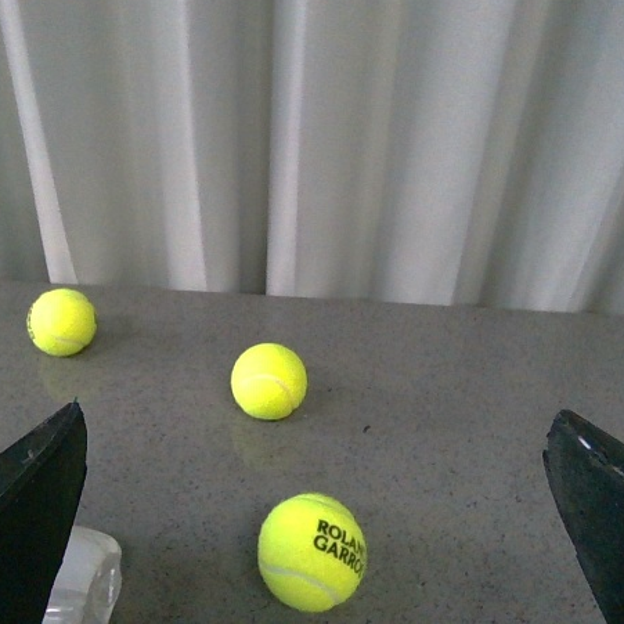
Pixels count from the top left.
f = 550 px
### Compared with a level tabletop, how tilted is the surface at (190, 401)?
approx. 0 degrees

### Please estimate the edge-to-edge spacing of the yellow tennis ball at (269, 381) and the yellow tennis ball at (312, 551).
approx. 12.4 cm

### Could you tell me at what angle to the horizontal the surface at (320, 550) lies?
approx. 32 degrees

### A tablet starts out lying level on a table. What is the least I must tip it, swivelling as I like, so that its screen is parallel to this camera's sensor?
approx. 59 degrees

